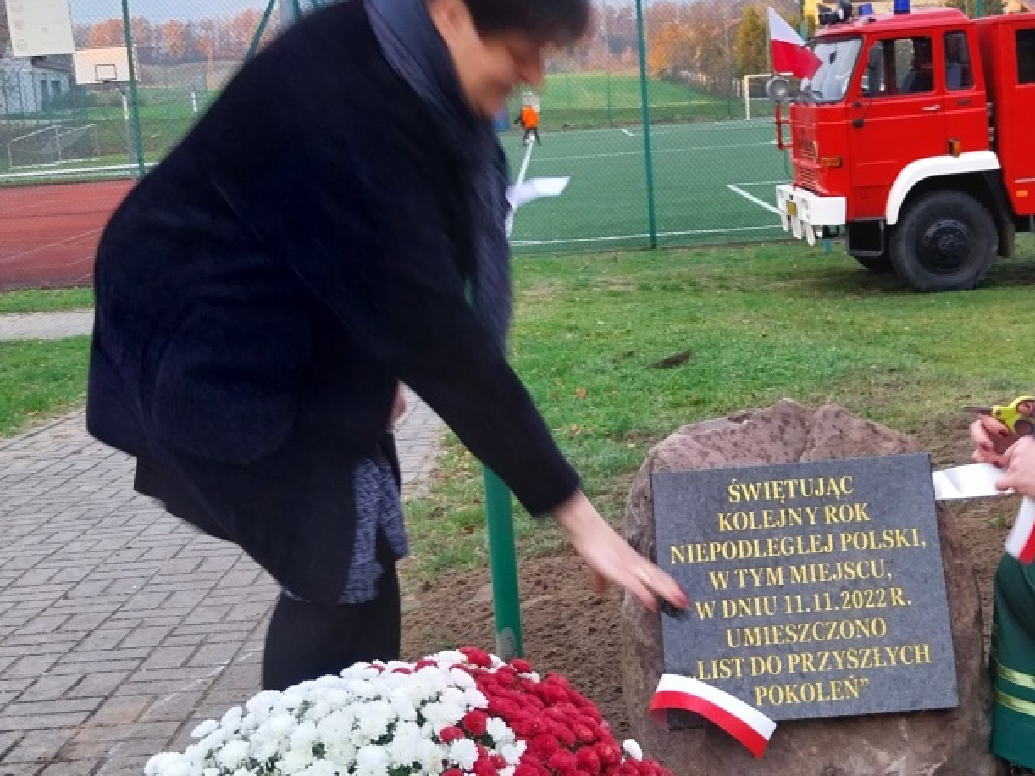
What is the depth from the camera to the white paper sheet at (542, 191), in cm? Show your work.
Edges: (508, 199), (570, 177)
Physical span parallel to the image plane: about 11.5 cm
Span in the image = sqrt((570 - 508)^2 + (199 - 177)^2) = 66 px
Focal length: about 1570 px
Distance from the camera = focal length * physical span / span in the image = 1570 * 11.5 / 66 = 273.6 cm
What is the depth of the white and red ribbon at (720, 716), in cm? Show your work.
Edges: (654, 690), (773, 734)
Physical span parallel to the image plane: about 24.5 cm
Span in the image = sqrt((773 - 654)^2 + (734 - 690)^2) = 127 px
Distance from the camera = focal length * physical span / span in the image = 1570 * 24.5 / 127 = 302.9 cm
